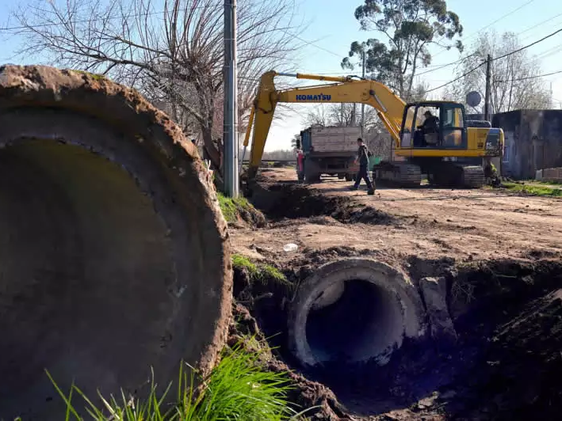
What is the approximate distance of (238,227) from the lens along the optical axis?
1051 centimetres

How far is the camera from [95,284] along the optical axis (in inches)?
154

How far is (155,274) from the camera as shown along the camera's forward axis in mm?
3720

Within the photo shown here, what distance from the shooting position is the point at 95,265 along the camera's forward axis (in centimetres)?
390

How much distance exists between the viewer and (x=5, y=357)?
149 inches

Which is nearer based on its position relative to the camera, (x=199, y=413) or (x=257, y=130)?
(x=199, y=413)

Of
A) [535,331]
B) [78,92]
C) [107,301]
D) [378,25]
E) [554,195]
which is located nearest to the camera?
[78,92]

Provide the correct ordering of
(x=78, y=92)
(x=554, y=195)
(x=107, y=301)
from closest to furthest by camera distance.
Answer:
(x=78, y=92) → (x=107, y=301) → (x=554, y=195)

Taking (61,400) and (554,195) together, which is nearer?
(61,400)

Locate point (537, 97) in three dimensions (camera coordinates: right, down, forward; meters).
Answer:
(22.62, -9.98, 52.89)

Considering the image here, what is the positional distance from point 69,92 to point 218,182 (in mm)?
13155

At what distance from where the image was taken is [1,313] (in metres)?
3.83

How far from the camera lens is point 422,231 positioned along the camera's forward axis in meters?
8.91

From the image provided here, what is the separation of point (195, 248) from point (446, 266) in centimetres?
370

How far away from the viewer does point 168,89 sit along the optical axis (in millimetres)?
15625

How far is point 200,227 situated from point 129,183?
497 mm

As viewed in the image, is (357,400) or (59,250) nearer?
(59,250)

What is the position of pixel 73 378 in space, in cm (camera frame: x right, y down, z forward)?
(-127, 103, 373)

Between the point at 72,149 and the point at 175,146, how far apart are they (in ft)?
1.89

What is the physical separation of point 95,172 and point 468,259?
15.0ft

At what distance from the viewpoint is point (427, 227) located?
9.40 m

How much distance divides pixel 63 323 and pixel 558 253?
5.45m

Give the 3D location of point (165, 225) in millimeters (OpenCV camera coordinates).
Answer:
(-687, 92, 3603)
